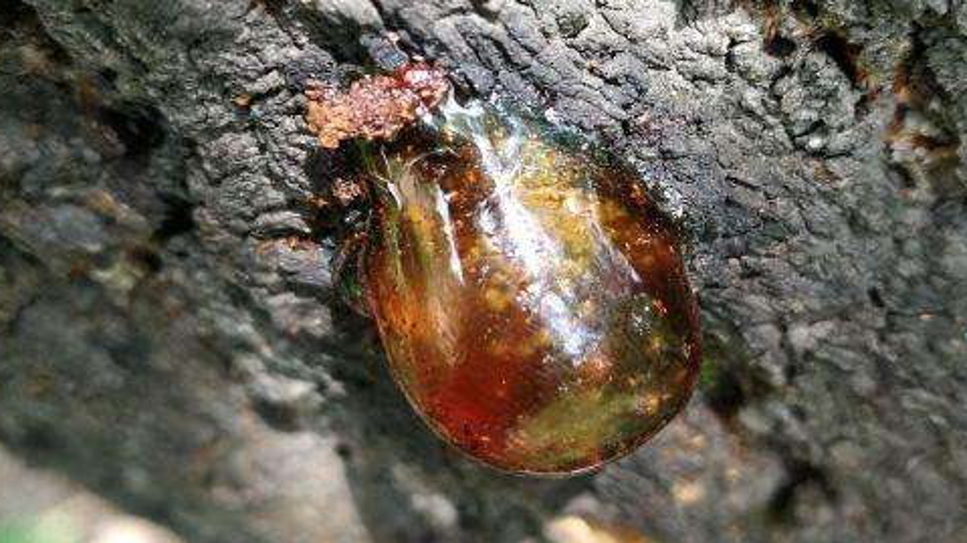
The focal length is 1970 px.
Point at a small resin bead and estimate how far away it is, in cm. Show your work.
Position in the image: (525, 287)
Edge pixels: (408, 122), (634, 445)
Span in pixels = √((634 − 408)² + (445 − 122)²) = 394 px
True span ≈ 2.5 cm
Depth = focal length × true span / span in pixels = 1970 × 2.5 / 394 = 12.5 cm
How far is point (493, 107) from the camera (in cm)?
12.4
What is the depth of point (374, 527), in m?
0.162
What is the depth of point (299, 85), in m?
0.125
